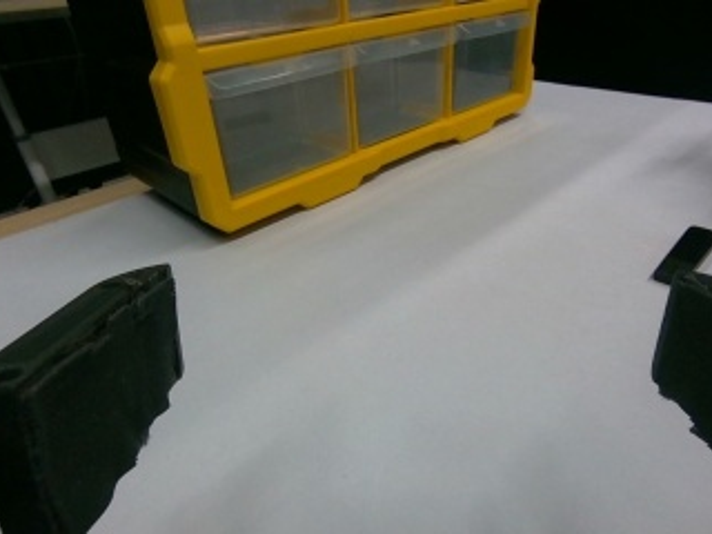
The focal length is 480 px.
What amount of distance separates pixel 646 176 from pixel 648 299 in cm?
17.5

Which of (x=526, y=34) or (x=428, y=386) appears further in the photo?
(x=526, y=34)

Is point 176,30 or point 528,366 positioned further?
point 176,30

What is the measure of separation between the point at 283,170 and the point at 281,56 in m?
0.076

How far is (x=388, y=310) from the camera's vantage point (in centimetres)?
25.6

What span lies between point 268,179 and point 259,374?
16.4cm

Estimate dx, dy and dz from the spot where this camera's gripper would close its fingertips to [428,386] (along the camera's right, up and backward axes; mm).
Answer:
(18, -44, -97)

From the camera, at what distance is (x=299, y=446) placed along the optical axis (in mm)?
188

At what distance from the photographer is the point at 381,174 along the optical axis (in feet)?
1.362

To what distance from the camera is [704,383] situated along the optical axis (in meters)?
0.076

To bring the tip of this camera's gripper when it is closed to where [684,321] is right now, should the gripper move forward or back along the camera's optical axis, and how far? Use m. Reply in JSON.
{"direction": "back", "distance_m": 0.034}

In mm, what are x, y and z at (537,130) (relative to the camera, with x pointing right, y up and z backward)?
(188, 141, -492)

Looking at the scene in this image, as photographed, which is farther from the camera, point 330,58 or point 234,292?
point 330,58

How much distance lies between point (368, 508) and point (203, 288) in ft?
0.545

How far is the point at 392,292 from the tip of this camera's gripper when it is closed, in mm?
158

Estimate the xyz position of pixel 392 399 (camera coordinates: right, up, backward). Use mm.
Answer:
(16, -56, -206)

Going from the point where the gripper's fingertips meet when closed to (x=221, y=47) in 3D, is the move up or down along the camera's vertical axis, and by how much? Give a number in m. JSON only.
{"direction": "up", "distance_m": 0.136}

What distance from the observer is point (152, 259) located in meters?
0.316

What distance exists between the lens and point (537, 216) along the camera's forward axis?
335 millimetres

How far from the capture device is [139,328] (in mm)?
78

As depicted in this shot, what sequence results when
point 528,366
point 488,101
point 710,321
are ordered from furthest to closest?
point 488,101 > point 528,366 > point 710,321

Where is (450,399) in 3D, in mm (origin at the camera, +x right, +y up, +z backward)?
(40, -56, -204)

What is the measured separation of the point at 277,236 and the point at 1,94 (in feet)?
4.735

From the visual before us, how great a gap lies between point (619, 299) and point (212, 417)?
21.2 centimetres

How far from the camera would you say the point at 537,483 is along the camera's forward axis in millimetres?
169

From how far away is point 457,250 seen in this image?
0.305 metres

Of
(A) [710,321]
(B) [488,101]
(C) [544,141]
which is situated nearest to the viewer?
(A) [710,321]
